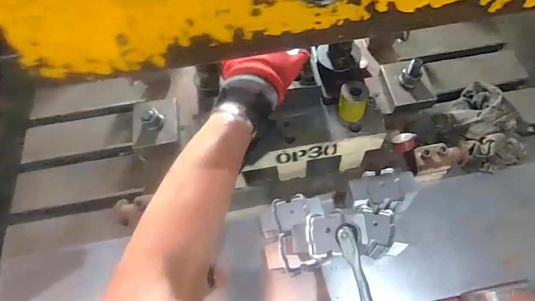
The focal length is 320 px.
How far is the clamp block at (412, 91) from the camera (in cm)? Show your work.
Edge pixels: (402, 61), (415, 111)
Real size ≈ 9.8 cm
Size in the image = √((415 - 402)² + (111 - 61)²) = 52 px
Distance = focal length · real size / size in the image = 320 · 9.8 / 52 = 60.3 cm
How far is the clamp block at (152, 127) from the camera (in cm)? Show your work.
Edge pixels: (155, 100), (155, 146)
Real size ≈ 8.7 cm
Size in the image = 146 - 100 = 46 px
Distance = focal length · real size / size in the image = 320 · 8.7 / 46 = 60.5 cm
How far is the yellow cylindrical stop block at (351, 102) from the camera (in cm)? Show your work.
Edge pixels: (353, 80), (353, 123)
Real size ≈ 6.5 cm
Size in the image = 123 - 80 = 43 px
Distance = focal length · real size / size in the image = 320 · 6.5 / 43 = 48.4 cm
